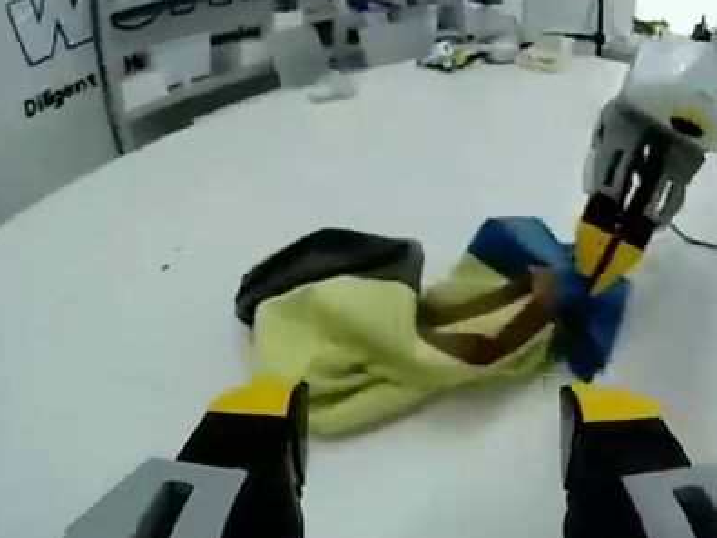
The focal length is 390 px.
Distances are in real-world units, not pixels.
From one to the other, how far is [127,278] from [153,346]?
0.132 metres

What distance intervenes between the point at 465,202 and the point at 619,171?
24.1cm

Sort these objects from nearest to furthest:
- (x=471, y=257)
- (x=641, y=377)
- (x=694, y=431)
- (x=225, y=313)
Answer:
(x=694, y=431)
(x=641, y=377)
(x=471, y=257)
(x=225, y=313)

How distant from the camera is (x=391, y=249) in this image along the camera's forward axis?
0.890 ft

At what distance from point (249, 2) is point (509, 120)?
253.6cm

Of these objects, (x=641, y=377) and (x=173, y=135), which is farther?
(x=173, y=135)

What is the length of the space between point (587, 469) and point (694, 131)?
0.196 m

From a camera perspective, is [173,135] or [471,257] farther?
[173,135]

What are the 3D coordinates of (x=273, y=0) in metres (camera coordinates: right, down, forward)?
(-0.754, -1.964, 2.369)

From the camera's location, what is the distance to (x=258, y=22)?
237.6 centimetres

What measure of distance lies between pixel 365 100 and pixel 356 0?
2.745 m

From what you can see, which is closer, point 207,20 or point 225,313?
point 225,313

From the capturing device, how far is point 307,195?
50.4 centimetres

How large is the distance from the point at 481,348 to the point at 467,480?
0.084 meters

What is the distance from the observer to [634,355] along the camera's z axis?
23.5 cm

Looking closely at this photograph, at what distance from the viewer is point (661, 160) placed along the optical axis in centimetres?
18.9

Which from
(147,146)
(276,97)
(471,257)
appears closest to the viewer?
(471,257)

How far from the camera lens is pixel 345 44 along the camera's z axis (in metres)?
2.270

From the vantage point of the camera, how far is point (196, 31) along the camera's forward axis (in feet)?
6.918

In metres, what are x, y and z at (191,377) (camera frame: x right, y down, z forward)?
(-0.139, 0.091, 0.288)

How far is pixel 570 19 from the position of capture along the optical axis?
11.622 ft

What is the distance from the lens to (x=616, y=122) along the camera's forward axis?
196 mm

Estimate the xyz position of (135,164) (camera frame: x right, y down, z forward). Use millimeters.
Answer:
(-509, -205, 734)
